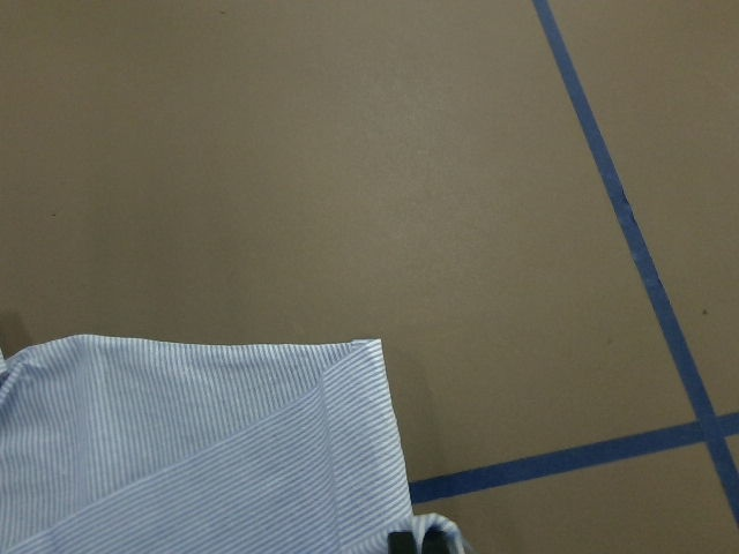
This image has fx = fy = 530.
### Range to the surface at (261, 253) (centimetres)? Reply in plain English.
From the lens, the surface at (261, 253) is about 29.8 cm away.

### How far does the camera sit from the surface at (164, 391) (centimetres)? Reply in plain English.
Along the camera's viewing axis, the surface at (164, 391) is 26.7 cm out.

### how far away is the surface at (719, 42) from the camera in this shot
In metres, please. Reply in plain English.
From the lens, the surface at (719, 42) is about 0.349 m away.

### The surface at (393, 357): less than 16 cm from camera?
Nope

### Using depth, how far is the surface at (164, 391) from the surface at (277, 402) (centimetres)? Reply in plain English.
The Euclidean distance from the surface at (164, 391) to the surface at (277, 402) measures 5.7 cm.

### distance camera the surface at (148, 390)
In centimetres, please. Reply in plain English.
The depth of the surface at (148, 390) is 26.8 cm.

